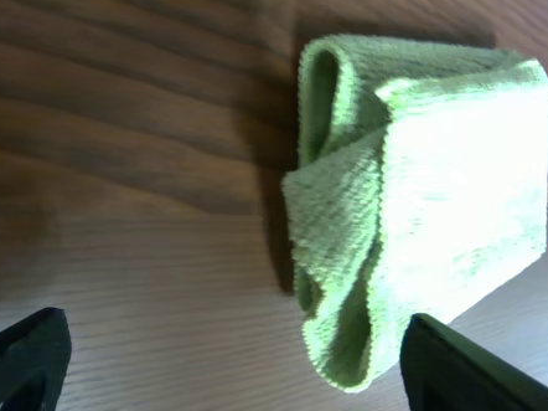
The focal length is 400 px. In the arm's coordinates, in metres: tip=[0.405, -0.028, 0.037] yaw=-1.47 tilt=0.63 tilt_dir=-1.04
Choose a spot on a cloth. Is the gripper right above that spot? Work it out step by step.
Cloth: pixel (415, 188)
Going straight down, the gripper lands at: (150, 265)
Gap right in the image: about 0.073 m
Gap up in the image: about 0.027 m
Image right, in the arm's axes = (cos(yaw), sin(yaw)) = (cos(-1.47), sin(-1.47)) = (0.101, -0.995)
Image up, in the arm's axes = (-sin(yaw), cos(yaw)) = (0.995, 0.101)
Move = gap right * image right + gap up * image up = 0.073 * (0.101, -0.995) + 0.027 * (0.995, 0.101) = (0.034, -0.070) m
New position = tip + move = (0.405, -0.028) + (0.034, -0.070) = (0.439, -0.098) m
Distance to move = sqrt(0.034^2 + (-0.070)^2) = 0.078 m
Lined up (within 0.02 m)? 0.078 >= 0.02, so no
